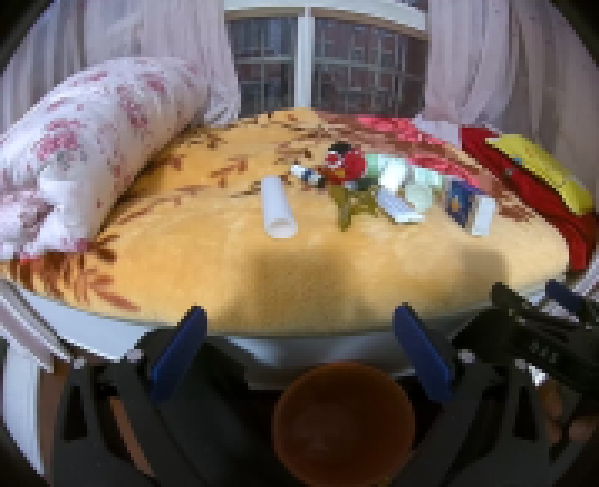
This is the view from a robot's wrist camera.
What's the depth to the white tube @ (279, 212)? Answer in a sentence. It's roughly 219 mm from the lens.
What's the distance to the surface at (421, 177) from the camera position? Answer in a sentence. The depth is 352 mm.
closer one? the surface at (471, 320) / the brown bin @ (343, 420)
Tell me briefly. The surface at (471, 320).
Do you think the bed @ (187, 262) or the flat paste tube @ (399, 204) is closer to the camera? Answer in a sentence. The bed is in front.
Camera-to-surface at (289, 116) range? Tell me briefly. Maybe 637 mm.
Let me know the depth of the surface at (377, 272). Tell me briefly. About 201 mm from the camera.
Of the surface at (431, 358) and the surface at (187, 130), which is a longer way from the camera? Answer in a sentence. The farther one is the surface at (187, 130).
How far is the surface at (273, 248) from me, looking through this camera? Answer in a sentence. It's about 217 mm away.
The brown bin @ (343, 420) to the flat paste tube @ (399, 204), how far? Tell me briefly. Just about 497 mm.
